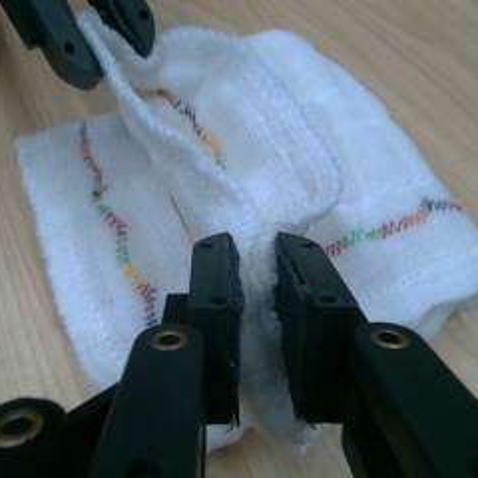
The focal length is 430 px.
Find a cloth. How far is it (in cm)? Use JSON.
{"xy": [249, 146], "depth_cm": 12.7}
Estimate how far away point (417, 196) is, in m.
0.136
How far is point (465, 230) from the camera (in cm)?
13.1
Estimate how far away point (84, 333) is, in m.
0.142
